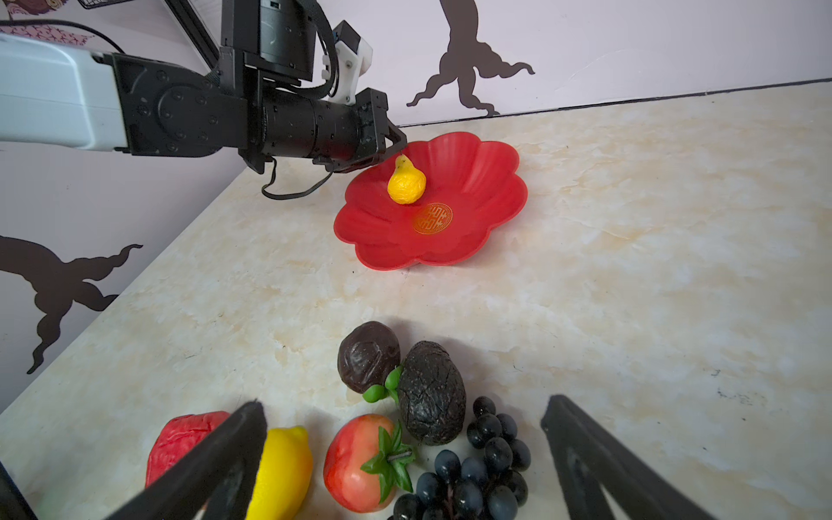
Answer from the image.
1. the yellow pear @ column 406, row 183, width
approx. 51 mm
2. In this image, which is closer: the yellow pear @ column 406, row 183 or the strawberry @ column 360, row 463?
the strawberry
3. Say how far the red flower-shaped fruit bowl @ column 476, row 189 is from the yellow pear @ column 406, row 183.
approx. 102 mm
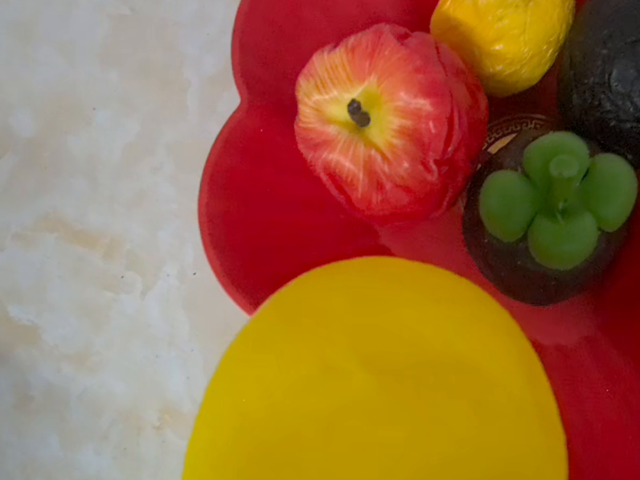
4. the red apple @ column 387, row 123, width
approx. 66 mm
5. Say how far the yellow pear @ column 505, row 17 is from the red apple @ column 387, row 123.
approx. 65 mm
